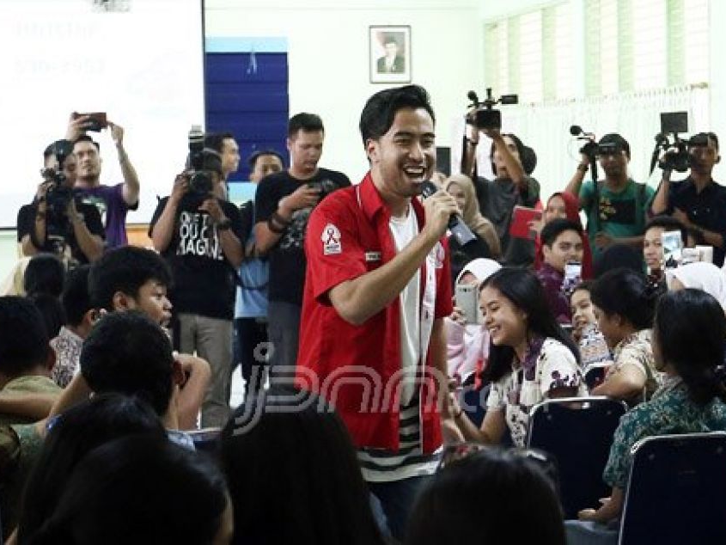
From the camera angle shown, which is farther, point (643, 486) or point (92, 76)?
point (92, 76)

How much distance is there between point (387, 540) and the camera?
81.3 inches

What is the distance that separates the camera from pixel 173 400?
283cm

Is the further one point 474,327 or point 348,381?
point 474,327

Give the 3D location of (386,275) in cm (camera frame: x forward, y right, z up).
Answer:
(283, 5, -1)

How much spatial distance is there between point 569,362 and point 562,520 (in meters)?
2.44

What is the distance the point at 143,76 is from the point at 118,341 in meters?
9.56

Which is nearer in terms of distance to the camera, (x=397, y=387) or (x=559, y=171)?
(x=397, y=387)

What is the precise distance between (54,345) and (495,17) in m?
9.36

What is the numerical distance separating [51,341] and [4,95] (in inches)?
318

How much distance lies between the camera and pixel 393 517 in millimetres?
3025

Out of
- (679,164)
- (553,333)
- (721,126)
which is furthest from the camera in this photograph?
(721,126)

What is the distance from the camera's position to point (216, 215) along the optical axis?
6313mm

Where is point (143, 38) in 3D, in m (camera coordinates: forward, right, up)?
(12.04, -1.86, 1.99)

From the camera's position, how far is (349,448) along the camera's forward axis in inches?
80.5

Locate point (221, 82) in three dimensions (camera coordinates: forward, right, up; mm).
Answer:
(12461, -1248, 1669)

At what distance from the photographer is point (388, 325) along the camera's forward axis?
117 inches

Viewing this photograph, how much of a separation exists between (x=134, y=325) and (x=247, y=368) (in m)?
4.07

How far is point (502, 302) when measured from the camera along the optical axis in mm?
4140

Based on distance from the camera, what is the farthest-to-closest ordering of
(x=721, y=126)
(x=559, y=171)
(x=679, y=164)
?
(x=559, y=171), (x=721, y=126), (x=679, y=164)

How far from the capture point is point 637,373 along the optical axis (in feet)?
13.3

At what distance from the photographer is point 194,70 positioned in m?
12.2

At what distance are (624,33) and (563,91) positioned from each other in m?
1.15
